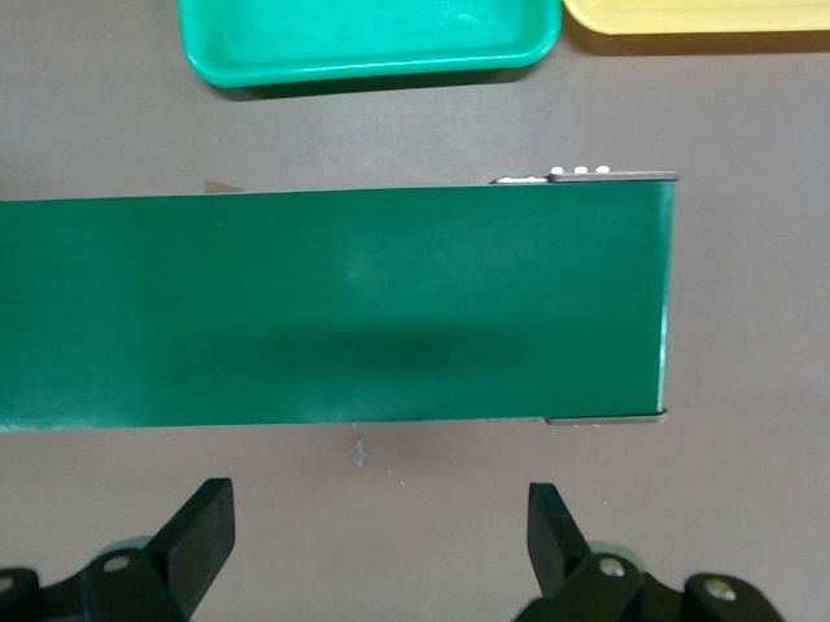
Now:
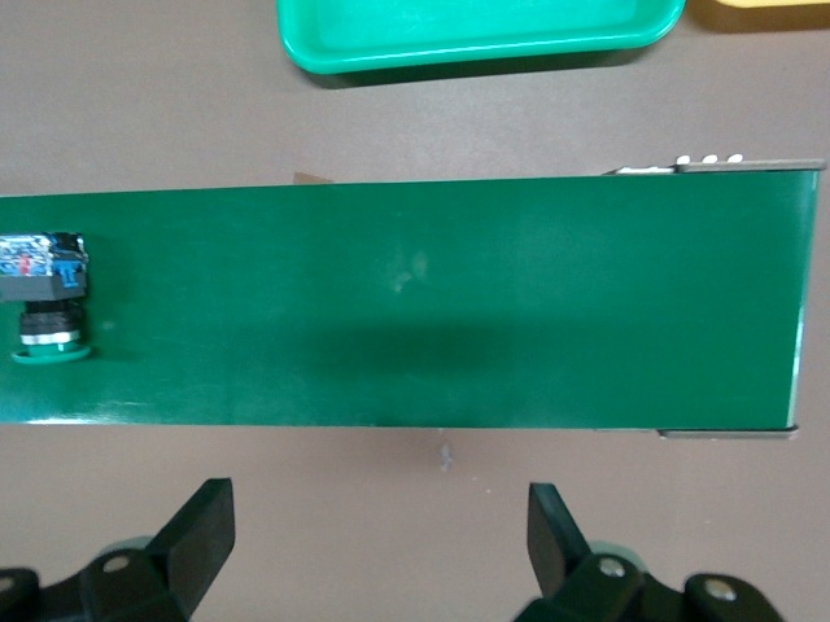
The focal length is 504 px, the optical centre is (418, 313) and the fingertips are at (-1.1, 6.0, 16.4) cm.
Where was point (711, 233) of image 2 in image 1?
[584, 238]
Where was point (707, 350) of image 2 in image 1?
[586, 344]
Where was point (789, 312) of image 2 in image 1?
[654, 309]
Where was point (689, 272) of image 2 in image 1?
[567, 273]
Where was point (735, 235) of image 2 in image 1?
[605, 239]
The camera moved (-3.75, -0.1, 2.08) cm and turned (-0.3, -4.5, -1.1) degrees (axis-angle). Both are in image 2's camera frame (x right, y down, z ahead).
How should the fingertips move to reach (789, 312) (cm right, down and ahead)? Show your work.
Same point in image 1: (654, 309)
Lens distortion: small
Without the rotation = (654, 309) rotated by (0.3, 4.5, 1.1) degrees = (704, 311)
Parallax in x = 704 - 789 = -85 px
Pixels from centre = 704 - 418 = 286 px
Depth = (focal length · move right - pixels from centre · move ahead) / parallax = (504 · (-3.75) - 286 · 2.08) / (-85) = (-1890 - 594.88) / (-85) = -2484.88 / (-85) = 29.2 cm
Right of the camera ≈ 21.8 cm
Down from the camera ≈ 0.0 cm
Offset = (right, down, depth) - fingertips = (21.8, 0.0, 29.2) - (-1.1, 6.0, 16.4) = (22.9, -6.0, 12.8) cm
Between the fingers? no
